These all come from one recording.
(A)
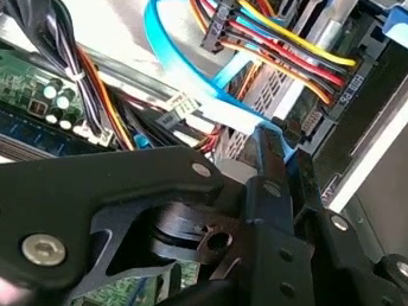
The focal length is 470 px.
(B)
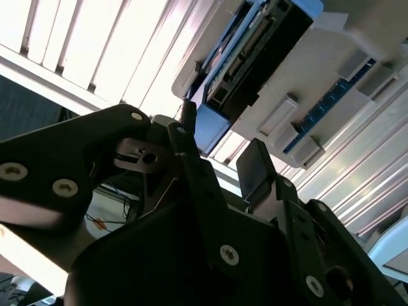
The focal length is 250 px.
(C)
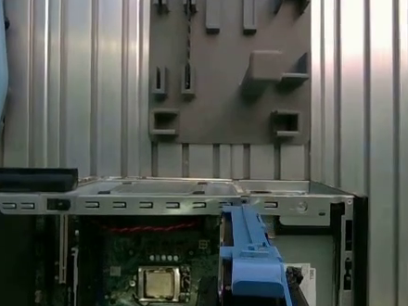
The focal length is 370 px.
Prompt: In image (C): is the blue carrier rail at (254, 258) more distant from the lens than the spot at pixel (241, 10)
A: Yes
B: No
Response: B

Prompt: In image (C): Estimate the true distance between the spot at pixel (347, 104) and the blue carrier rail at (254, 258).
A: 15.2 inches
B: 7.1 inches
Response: A

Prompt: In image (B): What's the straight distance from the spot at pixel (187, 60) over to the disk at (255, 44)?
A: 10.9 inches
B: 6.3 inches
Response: B

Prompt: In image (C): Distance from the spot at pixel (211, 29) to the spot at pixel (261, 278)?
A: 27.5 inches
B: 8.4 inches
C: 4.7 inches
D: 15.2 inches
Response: D

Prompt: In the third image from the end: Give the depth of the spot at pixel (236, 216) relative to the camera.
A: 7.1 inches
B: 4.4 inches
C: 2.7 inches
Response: B

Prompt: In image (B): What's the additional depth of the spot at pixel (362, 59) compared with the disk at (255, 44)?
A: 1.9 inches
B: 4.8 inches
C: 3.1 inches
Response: B

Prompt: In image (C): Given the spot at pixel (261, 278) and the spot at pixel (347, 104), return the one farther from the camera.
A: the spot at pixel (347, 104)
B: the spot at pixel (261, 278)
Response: A

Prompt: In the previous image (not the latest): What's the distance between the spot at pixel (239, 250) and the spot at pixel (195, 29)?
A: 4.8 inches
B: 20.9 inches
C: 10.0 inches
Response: C

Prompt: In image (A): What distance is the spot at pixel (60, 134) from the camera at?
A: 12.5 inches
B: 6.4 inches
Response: A

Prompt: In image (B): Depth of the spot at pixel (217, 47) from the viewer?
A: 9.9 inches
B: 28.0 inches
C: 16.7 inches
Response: A

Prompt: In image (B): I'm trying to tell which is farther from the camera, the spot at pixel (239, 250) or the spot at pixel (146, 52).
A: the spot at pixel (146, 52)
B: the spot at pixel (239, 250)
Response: A

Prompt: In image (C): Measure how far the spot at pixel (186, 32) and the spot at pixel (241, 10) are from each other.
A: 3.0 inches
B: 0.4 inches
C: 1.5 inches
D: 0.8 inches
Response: A

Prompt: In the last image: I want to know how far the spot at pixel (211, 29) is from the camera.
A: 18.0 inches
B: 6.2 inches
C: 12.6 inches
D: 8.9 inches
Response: A

